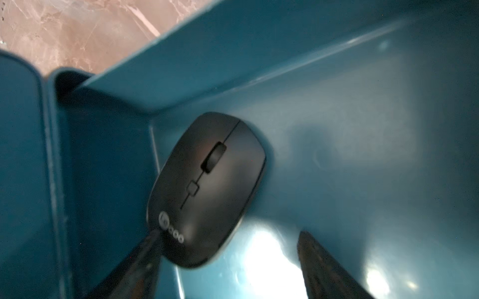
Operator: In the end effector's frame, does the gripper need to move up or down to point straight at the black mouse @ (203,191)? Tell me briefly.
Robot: Move up.
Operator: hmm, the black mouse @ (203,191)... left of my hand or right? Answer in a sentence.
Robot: In the photo, the black mouse @ (203,191) is found to the left of the gripper.
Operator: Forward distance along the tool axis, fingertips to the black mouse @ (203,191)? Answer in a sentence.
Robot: The along-axis distance from the fingertips to the black mouse @ (203,191) works out to 1.5 cm.
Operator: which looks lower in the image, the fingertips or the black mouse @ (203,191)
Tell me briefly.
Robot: The fingertips are lower in the image.
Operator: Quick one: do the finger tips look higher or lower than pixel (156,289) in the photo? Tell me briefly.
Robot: The finger tips are higher in the photo.
